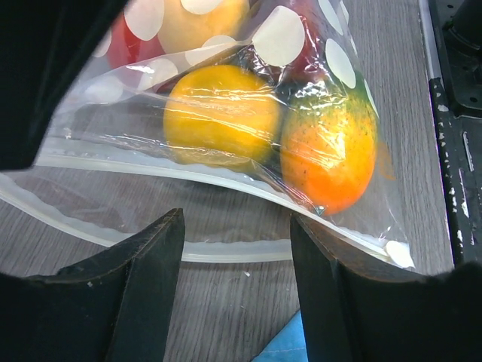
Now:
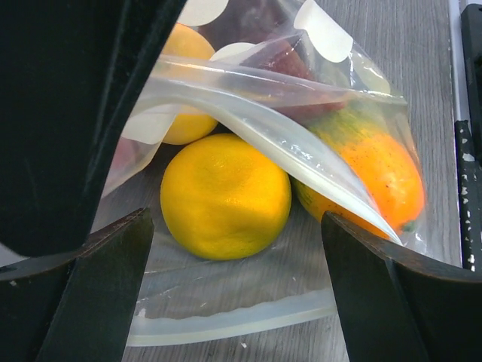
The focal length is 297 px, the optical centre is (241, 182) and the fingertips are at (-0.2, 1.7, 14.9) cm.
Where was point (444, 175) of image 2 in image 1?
[422, 123]
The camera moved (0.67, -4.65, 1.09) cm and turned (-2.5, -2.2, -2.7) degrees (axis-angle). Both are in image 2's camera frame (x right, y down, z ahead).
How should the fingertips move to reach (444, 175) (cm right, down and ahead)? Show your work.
Match in image 1: (422, 123)
Lens distortion: small
Corrected for the turn = (422, 123) rotated by (2.5, 2.2, 2.7) degrees = (443, 117)
Parallax in y = 117 − 175 = -58 px
Pixels from centre = 117 − 182 = -65 px
Depth = (focal length × move down − pixels from centre × move ahead) ÷ parallax = (297 × (-4.65) − (-65) × 1.09) ÷ (-58) = (-1381.05 − (-70.85)) ÷ (-58) = -1310.2 ÷ (-58) = 22.6 cm
Right of the camera ≈ 15.7 cm
Down from the camera ≈ -0.5 cm
From the fingertips = (right, down, depth) − fingertips = (15.7, -0.5, 22.6) − (-0.2, 1.7, 14.9) = (15.9, -2.2, 7.7) cm
Between the fingers? no
